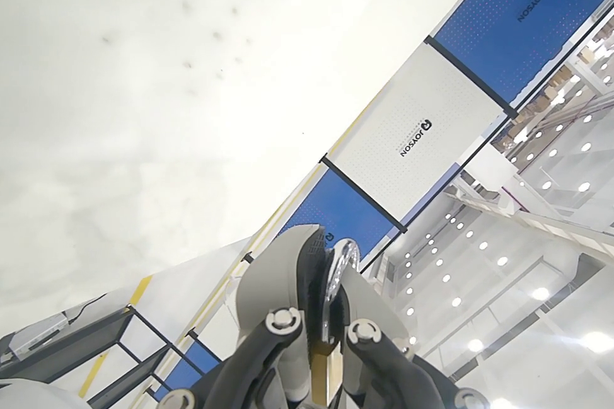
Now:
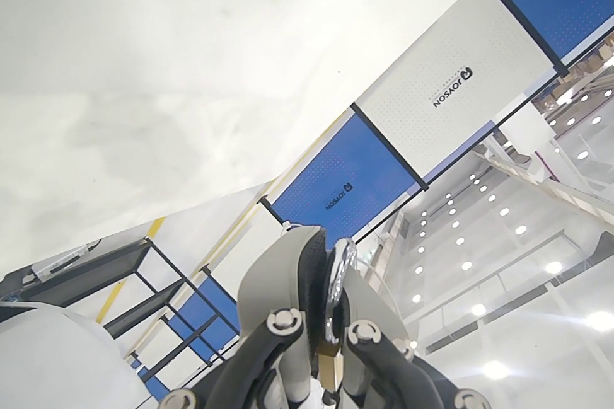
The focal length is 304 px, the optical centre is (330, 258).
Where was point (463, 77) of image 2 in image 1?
[424, 128]
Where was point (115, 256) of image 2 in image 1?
[97, 328]
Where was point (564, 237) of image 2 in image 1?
[544, 263]
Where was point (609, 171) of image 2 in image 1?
[574, 196]
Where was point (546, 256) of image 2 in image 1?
[531, 283]
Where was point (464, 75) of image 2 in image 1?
[424, 126]
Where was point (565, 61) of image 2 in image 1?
[513, 105]
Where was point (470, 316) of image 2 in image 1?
[468, 352]
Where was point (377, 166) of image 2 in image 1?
[355, 215]
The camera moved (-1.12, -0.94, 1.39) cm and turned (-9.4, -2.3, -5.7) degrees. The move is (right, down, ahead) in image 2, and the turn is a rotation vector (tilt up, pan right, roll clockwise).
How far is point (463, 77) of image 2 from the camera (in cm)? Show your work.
Match in image 1: (424, 128)
Lens distortion: small
With the camera's turn undone = (424, 128) rotated by (9.4, 2.3, 5.7) degrees = (463, 74)
Shift in y = 74 − 77 = -3 px, too small to triangulate
Depth by eye ≈ 244.5 cm
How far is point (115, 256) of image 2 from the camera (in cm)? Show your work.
Match in image 1: (97, 328)
Lens distortion: too large to triangulate
Depth by eye ≈ 194.8 cm
